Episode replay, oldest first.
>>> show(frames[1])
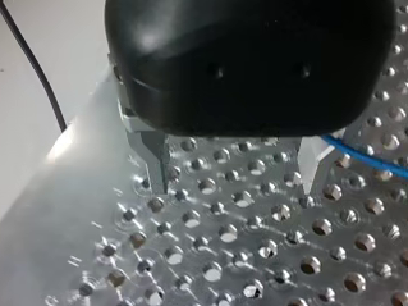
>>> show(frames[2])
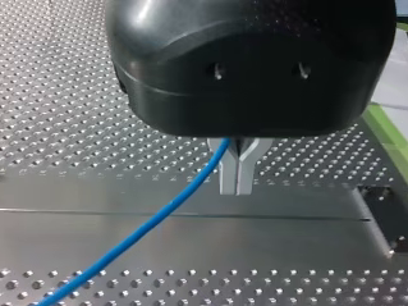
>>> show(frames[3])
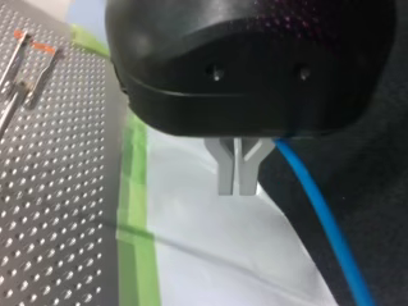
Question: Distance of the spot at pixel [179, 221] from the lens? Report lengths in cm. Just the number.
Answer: 54.4

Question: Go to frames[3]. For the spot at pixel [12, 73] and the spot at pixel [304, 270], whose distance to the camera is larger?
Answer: spot at pixel [304, 270]

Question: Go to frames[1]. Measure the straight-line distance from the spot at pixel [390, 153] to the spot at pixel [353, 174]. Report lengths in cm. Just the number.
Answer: 2.4

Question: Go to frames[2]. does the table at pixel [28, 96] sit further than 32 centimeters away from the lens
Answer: yep

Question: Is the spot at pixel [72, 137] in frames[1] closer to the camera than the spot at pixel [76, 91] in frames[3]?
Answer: yep

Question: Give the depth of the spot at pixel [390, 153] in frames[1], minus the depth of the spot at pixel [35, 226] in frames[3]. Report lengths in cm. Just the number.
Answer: -18.4

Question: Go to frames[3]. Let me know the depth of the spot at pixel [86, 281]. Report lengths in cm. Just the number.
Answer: 38.0

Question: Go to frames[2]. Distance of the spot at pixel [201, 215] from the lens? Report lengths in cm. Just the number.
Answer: 41.1

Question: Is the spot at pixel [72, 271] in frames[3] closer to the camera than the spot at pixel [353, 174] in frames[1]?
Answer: nope

